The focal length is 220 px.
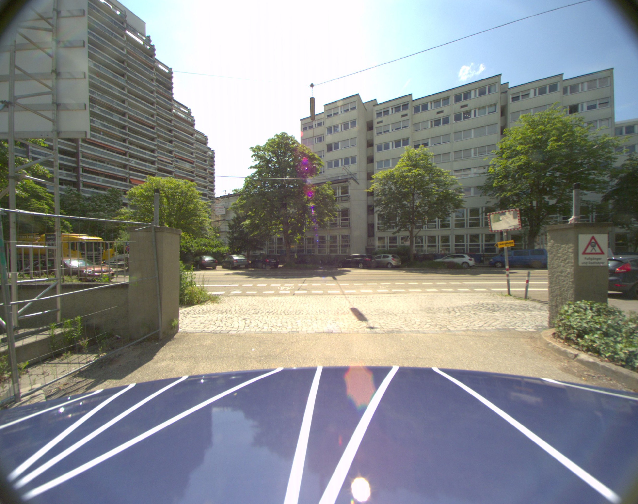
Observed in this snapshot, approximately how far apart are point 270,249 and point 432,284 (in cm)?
3035

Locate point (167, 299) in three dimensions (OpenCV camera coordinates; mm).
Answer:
(-2740, 799, 4026)

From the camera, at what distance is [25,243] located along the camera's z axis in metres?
23.9

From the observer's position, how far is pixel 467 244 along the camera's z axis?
106 ft

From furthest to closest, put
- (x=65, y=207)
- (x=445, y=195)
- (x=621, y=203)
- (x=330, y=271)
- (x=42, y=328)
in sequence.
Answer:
(x=65, y=207)
(x=621, y=203)
(x=445, y=195)
(x=330, y=271)
(x=42, y=328)

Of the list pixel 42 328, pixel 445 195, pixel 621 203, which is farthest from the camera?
pixel 621 203

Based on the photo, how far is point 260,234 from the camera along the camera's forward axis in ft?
86.5

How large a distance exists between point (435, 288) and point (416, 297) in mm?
2440

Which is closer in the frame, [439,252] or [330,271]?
[330,271]

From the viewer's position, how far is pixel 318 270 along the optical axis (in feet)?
69.4

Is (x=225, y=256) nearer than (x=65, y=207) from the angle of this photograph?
Yes

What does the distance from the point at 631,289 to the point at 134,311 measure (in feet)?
44.7

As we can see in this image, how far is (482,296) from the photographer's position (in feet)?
29.2

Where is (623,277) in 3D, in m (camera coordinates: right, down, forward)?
(9.98, 0.77, 7.37)

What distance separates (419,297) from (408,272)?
1011 centimetres

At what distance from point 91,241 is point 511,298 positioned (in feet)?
111

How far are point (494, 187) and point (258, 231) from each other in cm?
2729

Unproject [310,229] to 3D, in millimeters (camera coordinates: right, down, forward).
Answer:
(-1206, -3112, 28503)

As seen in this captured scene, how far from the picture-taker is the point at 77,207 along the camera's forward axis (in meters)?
34.8

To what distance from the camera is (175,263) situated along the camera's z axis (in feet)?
13.9

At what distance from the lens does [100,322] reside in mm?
3828

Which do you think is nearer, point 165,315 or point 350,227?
point 165,315

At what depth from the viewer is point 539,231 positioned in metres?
31.5
